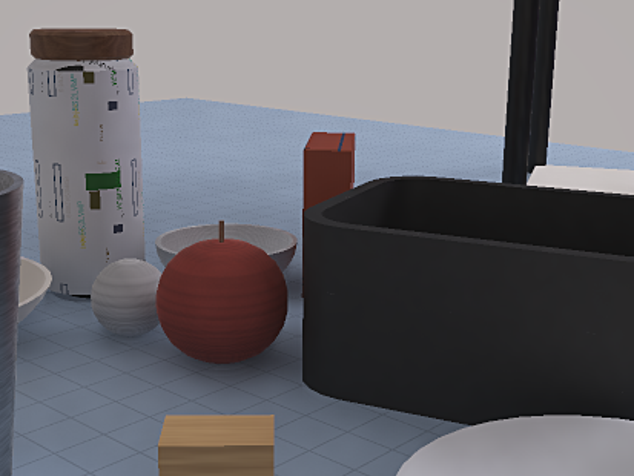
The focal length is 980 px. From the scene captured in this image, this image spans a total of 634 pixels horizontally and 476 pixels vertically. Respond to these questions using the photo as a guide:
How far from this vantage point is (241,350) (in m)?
0.446

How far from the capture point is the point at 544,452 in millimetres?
348

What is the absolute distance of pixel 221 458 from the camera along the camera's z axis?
1.022 feet

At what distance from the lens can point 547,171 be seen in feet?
3.081

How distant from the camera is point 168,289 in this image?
445 mm

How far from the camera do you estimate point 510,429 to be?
13.91 inches

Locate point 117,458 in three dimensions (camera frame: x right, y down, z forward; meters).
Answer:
(-0.076, 0.084, 0.369)

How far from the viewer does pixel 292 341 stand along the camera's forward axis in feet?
1.627

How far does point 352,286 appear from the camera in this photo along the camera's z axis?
410mm

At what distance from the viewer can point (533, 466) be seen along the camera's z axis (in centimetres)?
34.4
